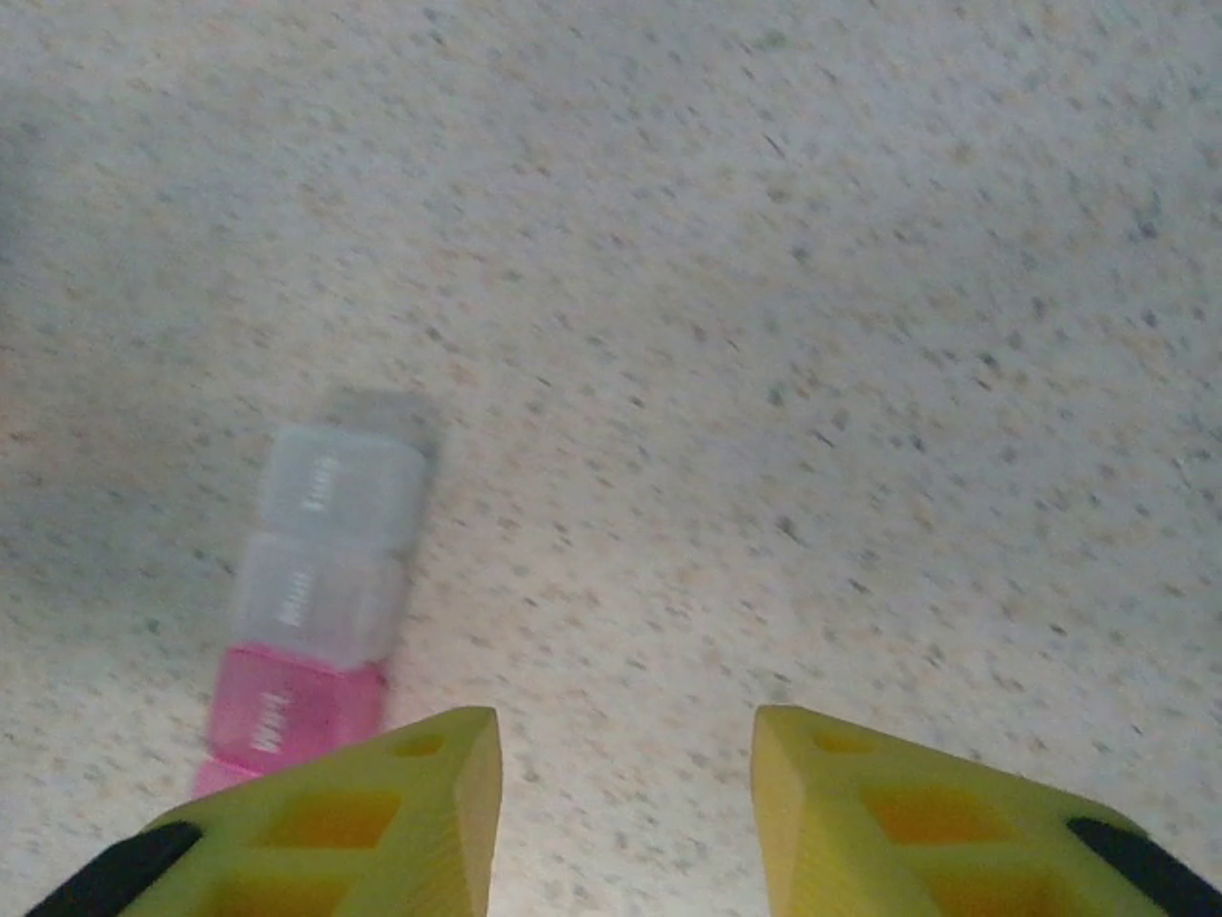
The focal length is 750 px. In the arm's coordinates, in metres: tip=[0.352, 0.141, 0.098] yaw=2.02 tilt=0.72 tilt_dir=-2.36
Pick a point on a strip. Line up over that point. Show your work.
Strip: pixel (316, 595)
Spot straight below the gripper: (726, 691)
Error right in the picture ≈ -0.097 m
Error up in the picture ≈ 0.024 m
Picture right, in the arm's axes = (cos(yaw), sin(yaw)) = (cos(2.02), sin(2.02)) = (-0.434, 0.901)
Picture up, in the arm's axes = (-sin(yaw), cos(yaw)) = (-0.901, -0.434)
Move = error right * picture right + error up * picture up = -0.097 * (-0.434, 0.901) + 0.024 * (-0.901, -0.434) = (0.020, -0.098) m
New position = tip + move = (0.352, 0.141) + (0.020, -0.098) = (0.372, 0.043) m
Length of the move = sqrt(0.020^2 + (-0.098)^2) = 0.100 m
Lined up before the move (within 0.02 m)? 0.100 >= 0.02, so no
